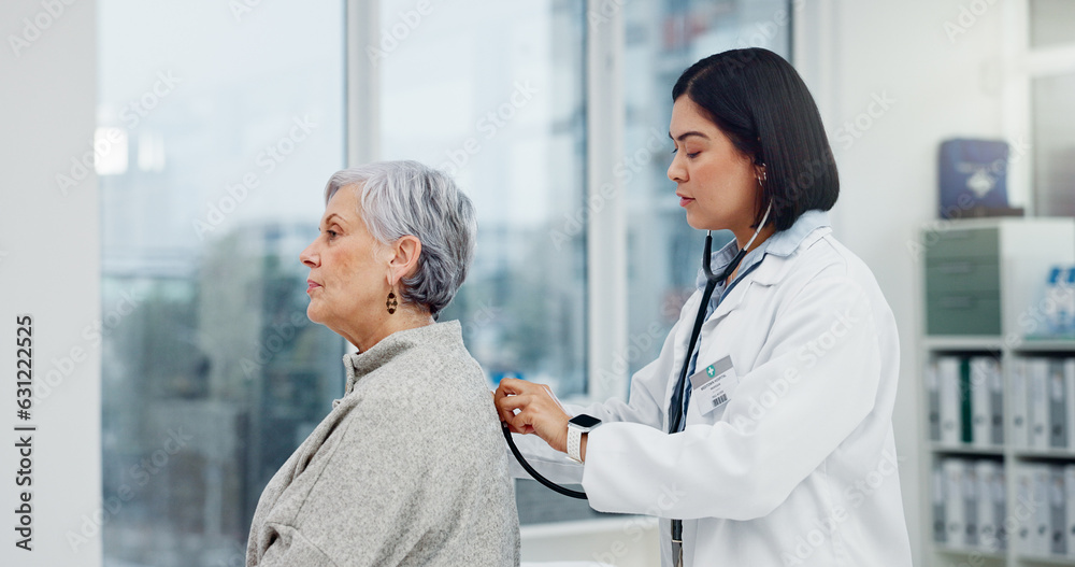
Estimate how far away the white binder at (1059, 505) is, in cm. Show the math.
Edges: (1058, 465), (1058, 555)
True size ≈ 31.4 cm
Size in the image = 555 - 465 = 90 px
Focal length ≈ 880 px
Depth = focal length * true size / size in the image = 880 * 31.4 / 90 = 307.0 cm
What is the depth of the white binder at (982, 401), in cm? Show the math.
Edges: (980, 357), (982, 446)
True size ≈ 32.5 cm
Size in the image = sqrt((982 - 980)^2 + (446 - 357)^2) = 89 px
Depth = focal length * true size / size in the image = 880 * 32.5 / 89 = 321.3 cm
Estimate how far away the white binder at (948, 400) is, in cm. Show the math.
Edges: (948, 356), (950, 444)
True size ≈ 32.6 cm
Size in the image = sqrt((950 - 948)^2 + (444 - 356)^2) = 88 px
Depth = focal length * true size / size in the image = 880 * 32.6 / 88 = 326.0 cm
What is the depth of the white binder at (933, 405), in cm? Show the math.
Edges: (931, 360), (936, 441)
True size ≈ 30.5 cm
Size in the image = sqrt((936 - 931)^2 + (441 - 360)^2) = 81 px
Depth = focal length * true size / size in the image = 880 * 30.5 / 81 = 331.4 cm
